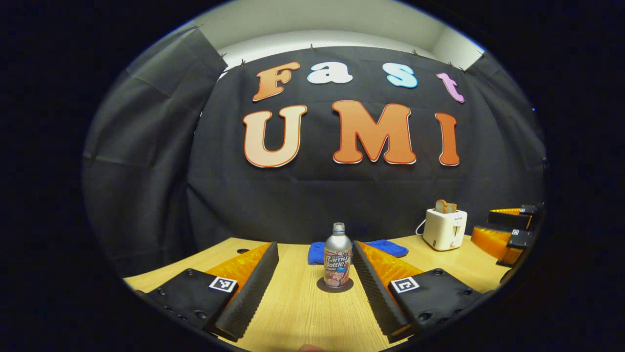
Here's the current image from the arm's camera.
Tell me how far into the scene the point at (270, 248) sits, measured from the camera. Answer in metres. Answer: The point at (270, 248) sits about 0.130 metres away.
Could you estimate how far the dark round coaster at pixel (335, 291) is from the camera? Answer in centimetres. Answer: Around 28.7 centimetres.
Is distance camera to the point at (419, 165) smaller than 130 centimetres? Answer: Yes.
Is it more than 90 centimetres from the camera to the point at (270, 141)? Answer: No.
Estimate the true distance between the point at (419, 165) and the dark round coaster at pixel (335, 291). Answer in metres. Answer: My estimate is 0.611 metres.
